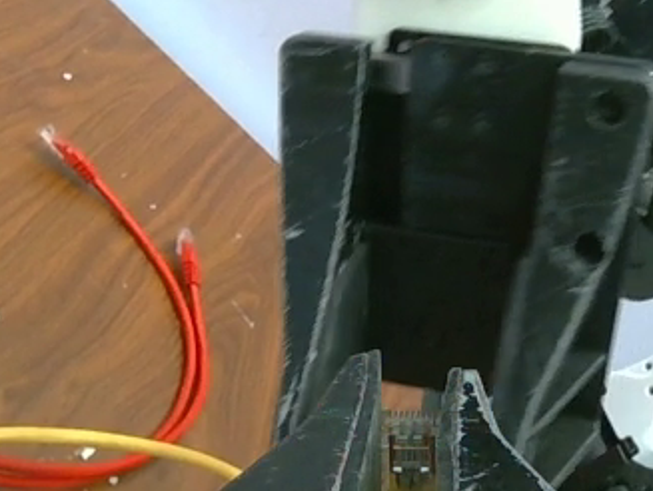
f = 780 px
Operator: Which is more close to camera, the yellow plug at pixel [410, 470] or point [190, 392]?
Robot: the yellow plug at pixel [410, 470]
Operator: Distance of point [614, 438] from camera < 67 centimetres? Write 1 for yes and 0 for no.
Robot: 1
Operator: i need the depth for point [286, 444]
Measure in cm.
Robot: ~10.2 centimetres
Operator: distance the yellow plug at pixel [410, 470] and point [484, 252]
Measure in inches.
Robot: ~3.3 inches
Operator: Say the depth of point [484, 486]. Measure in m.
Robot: ~0.085 metres
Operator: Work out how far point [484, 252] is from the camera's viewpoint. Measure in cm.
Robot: ~19.6 centimetres
